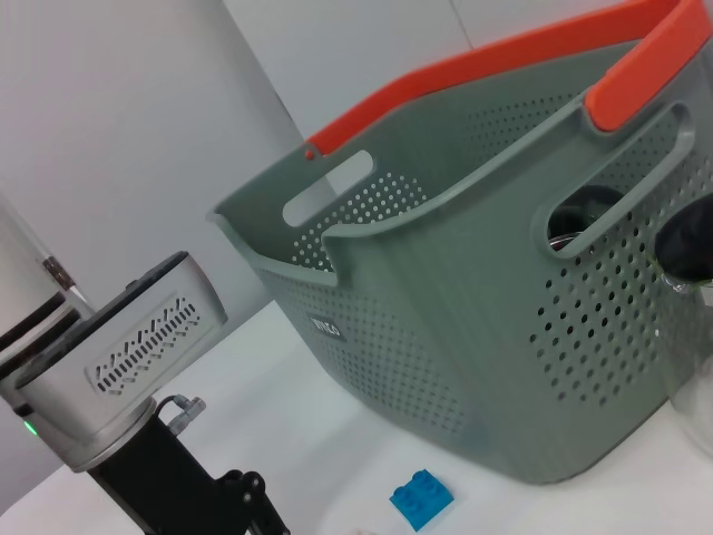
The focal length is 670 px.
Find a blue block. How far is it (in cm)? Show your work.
Pixel: (420, 498)
Edge pixels: (402, 515), (442, 481)
Size in the image = √((442 − 402)² + (515 − 481)²) = 52 px
Physical size ≈ 3.3 cm
Depth = focal length × physical size ÷ size in the image = 670 × 3.3 ÷ 52 = 42.5 cm
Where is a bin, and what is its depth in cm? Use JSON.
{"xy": [447, 301], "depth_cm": 33.8}
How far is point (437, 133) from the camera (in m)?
0.66
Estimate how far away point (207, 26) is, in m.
0.85
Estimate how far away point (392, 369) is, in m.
0.43
